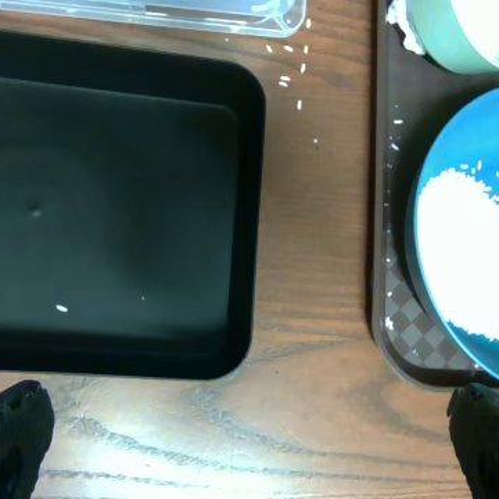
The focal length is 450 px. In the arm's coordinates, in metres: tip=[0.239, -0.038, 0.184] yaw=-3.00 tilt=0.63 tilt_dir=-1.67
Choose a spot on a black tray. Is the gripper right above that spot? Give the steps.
Black tray: pixel (31, 221)
Spot straight below the gripper: (196, 351)
Offset right in the picture ~ -0.102 m
Offset up in the picture ~ 0.077 m
Picture right, in the arm's axes = (cos(yaw), sin(yaw)) = (cos(-3.00), sin(-3.00)) = (-0.990, -0.141)
Picture up, in the arm's axes = (-sin(yaw), cos(yaw)) = (0.141, -0.990)
Move = offset right * picture right + offset up * picture up = -0.102 * (-0.990, -0.141) + 0.077 * (0.141, -0.990) = (0.112, -0.062) m
New position = tip + move = (0.239, -0.038) + (0.112, -0.062) = (0.351, -0.100) m
Length of the move = sqrt(0.112**2 + (-0.062)**2) = 0.128 m
Lined up (within 0.02 m)? 0.128 >= 0.02, so no
